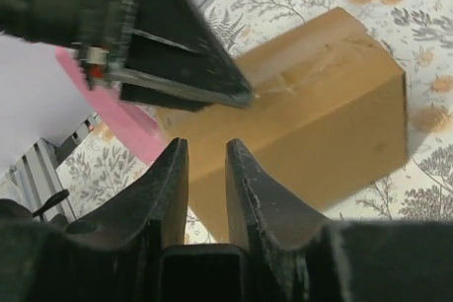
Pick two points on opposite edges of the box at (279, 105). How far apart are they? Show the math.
Real size ≈ 15.1 cm
Endpoints: (251, 51), (331, 204)
Apparent size = √((331 - 251)² + (204 - 51)²) = 173 px
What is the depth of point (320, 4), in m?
0.56
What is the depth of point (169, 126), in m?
0.35
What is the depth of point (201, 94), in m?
0.24
